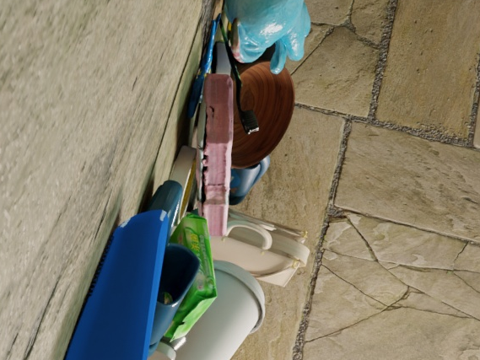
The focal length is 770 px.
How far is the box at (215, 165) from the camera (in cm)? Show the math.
Edges: (219, 73), (216, 237)
Real span across the line of sight ≈ 19.1 cm
Span in the image = √((219 - 216)² + (237 - 73)²) = 164 px
Distance = focal length · real span / span in the image = 770 · 19.1 / 164 = 89.7 cm
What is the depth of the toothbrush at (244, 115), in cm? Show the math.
Edges: (218, 21), (254, 132)
Real span across the line of sight ≈ 13.0 cm
Span in the image = √((254 - 218)² + (132 - 21)²) = 117 px
Distance = focal length · real span / span in the image = 770 · 13.0 / 117 = 85.6 cm
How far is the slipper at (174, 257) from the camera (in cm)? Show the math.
Edges: (164, 182), (163, 337)
Real span across the line of sight ≈ 14.9 cm
Span in the image = √((164 - 163)² + (337 - 182)²) = 155 px
Distance = focal length · real span / span in the image = 770 · 14.9 / 155 = 74.0 cm
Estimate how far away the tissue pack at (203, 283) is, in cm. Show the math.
Edges: (191, 213), (183, 337)
Real span across the line of sight ≈ 13.6 cm
Span in the image = √((191 - 183)² + (337 - 213)²) = 124 px
Distance = focal length · real span / span in the image = 770 · 13.6 / 124 = 84.5 cm
